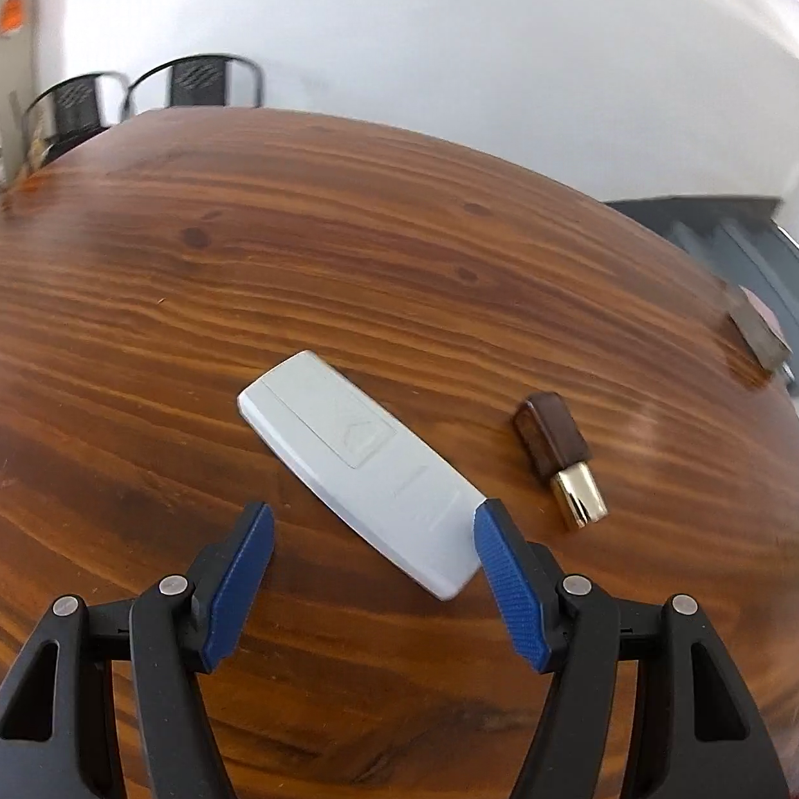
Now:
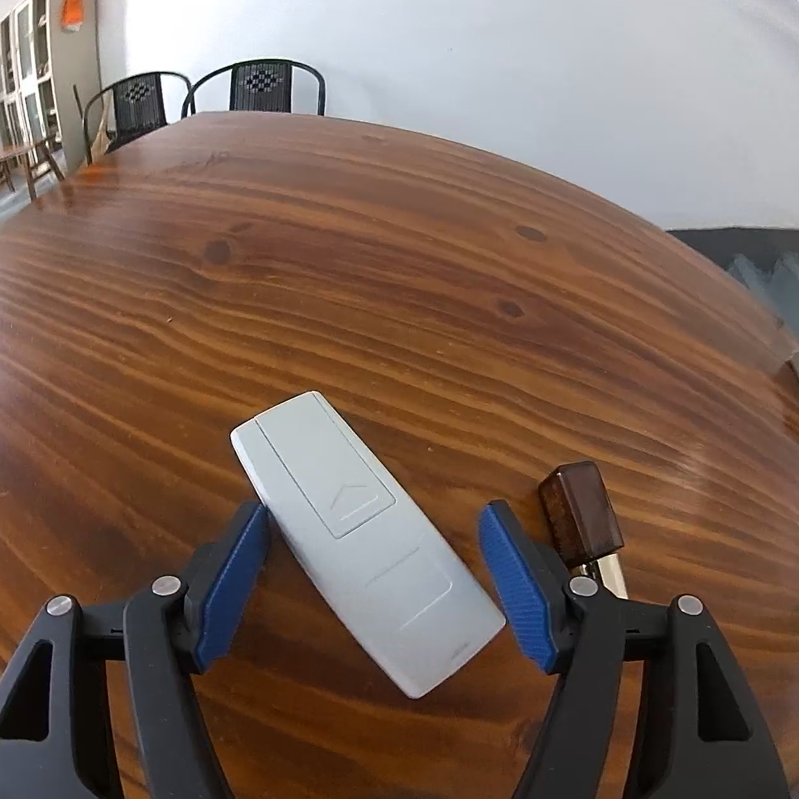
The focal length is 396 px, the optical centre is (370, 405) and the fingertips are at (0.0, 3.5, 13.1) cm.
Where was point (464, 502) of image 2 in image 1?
[451, 434]
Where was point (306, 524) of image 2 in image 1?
[322, 461]
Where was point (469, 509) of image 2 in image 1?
[456, 439]
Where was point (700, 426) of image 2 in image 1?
[648, 368]
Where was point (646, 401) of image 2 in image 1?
[596, 348]
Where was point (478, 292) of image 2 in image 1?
[437, 261]
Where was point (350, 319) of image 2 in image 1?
[328, 289]
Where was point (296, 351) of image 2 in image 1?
[285, 319]
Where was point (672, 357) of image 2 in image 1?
[616, 312]
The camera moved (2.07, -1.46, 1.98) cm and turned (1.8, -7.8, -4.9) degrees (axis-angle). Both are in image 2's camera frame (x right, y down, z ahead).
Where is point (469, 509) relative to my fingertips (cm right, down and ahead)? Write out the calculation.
Match in image 1: (456, 439)
Lens distortion: too large to triangulate
Depth ≈ 13.7 cm
Right of the camera ≈ 3.6 cm
Down from the camera ≈ 3.8 cm
From the fingertips = (right, down, depth) - fingertips = (3.6, 3.8, 13.7) - (0.0, 3.5, 13.1) = (3.6, 0.3, 0.6) cm
Between the fingers? maybe
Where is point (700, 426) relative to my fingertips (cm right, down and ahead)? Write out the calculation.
Match in image 1: (648, 368)
Lens distortion: too large to triangulate
Depth ≈ 17.6 cm
Right of the camera ≈ 19.9 cm
Down from the camera ≈ 1.3 cm
From the fingertips = (right, down, depth) - fingertips = (19.9, 1.3, 17.6) - (0.0, 3.5, 13.1) = (19.9, -2.2, 4.5) cm
Between the fingers? no
